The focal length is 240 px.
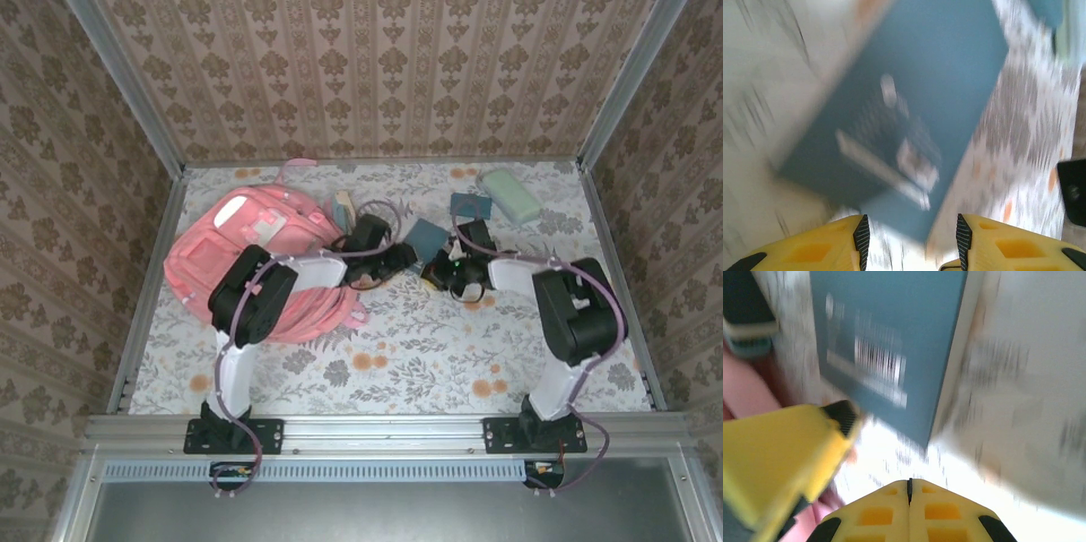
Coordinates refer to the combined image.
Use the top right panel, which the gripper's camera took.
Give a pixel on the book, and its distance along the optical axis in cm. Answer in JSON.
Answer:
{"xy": [907, 102], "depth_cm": 12.3}

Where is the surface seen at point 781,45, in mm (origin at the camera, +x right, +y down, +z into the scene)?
(-41, -30, 80)

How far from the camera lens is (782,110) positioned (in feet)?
0.27

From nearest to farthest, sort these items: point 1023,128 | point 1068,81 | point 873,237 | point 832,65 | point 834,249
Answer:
point 834,249
point 832,65
point 873,237
point 1023,128
point 1068,81

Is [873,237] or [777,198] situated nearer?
[777,198]

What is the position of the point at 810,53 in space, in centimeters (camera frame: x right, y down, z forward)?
(-3.4, -3.0, 8.7)

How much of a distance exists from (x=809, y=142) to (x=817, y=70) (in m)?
0.03

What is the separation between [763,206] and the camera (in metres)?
0.08

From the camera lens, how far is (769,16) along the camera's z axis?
0.251 feet

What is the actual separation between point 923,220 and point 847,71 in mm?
95

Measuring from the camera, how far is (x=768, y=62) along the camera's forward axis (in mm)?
78

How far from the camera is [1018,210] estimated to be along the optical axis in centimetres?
26.6

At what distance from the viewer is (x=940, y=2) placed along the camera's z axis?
0.13m

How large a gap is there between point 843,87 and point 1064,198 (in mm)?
154

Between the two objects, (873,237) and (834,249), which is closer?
(834,249)

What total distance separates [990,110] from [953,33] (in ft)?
0.25

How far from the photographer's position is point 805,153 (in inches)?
3.50

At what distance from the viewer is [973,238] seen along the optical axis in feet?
0.23
